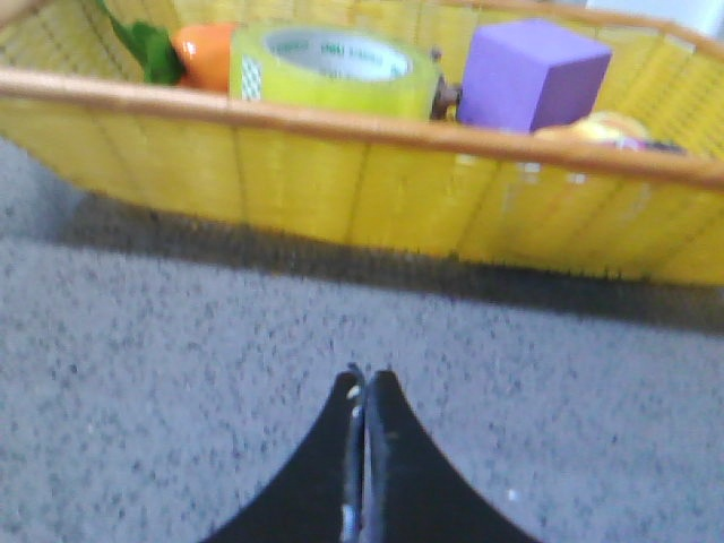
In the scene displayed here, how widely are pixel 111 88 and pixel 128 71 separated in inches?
6.63

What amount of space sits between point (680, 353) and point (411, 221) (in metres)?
0.12

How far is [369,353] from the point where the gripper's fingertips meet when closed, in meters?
0.08

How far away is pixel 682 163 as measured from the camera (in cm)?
17.7

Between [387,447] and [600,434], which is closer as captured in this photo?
[387,447]

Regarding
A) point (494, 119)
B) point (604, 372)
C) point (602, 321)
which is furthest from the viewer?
point (494, 119)

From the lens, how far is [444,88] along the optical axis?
34.2 centimetres

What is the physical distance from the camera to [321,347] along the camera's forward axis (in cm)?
19.9

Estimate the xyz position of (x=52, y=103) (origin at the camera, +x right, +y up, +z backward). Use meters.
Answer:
(-0.099, 0.049, -0.176)

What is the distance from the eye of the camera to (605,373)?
21.1 centimetres

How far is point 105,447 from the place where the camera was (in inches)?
6.18

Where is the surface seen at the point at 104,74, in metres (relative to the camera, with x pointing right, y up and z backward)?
(-0.141, 0.100, -0.300)

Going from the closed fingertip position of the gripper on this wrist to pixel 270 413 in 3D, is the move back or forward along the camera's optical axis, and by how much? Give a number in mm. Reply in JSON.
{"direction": "forward", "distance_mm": 57}

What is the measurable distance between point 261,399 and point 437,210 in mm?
94

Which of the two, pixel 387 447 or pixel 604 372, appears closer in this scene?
pixel 387 447

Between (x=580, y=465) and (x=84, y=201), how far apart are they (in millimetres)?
225

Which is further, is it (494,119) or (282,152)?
(494,119)

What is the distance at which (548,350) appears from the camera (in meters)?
0.22

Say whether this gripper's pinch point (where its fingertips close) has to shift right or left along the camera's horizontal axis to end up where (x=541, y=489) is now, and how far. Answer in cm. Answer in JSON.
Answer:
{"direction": "right", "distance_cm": 5.2}

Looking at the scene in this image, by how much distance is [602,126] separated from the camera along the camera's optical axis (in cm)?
28.5

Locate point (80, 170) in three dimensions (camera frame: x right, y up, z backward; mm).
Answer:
(-111, 35, -217)

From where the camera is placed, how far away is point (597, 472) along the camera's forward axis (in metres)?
0.18

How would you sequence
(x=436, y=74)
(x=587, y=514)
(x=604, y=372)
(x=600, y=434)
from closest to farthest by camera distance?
(x=587, y=514)
(x=600, y=434)
(x=604, y=372)
(x=436, y=74)

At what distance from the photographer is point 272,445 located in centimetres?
16.5

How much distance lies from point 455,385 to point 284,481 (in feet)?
0.42

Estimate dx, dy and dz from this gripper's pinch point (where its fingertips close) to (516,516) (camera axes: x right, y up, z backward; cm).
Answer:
(4.2, -4.1, -4.2)

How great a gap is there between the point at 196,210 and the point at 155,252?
0.94 inches
